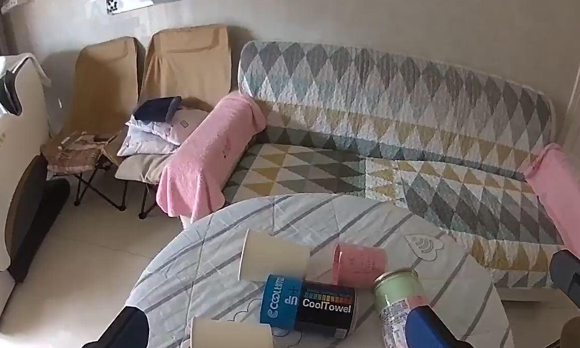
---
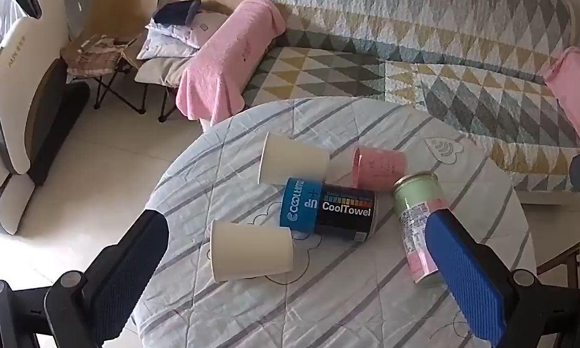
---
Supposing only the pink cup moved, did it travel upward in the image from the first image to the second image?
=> yes
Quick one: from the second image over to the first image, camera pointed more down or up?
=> up
